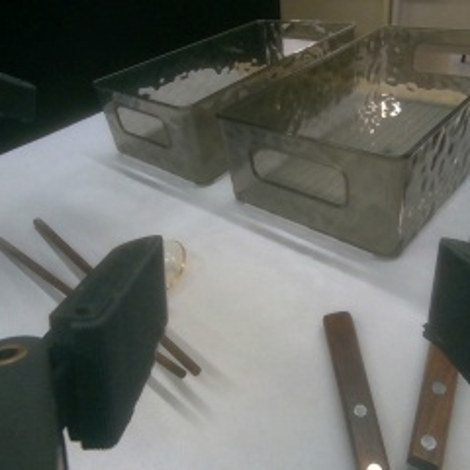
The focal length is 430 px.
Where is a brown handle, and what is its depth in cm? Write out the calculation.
Location: (429, 439)
Endpoints: (417, 405), (451, 411)
Size in pixels = √((451 - 417)² + (411 - 405)²) = 35 px
Real size ≈ 1.5 cm
Depth = focal length × real size / size in pixels = 430 × 1.5 / 35 = 18.4 cm
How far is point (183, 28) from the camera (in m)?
1.01
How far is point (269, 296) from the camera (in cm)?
27.1
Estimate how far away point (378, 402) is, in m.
0.21
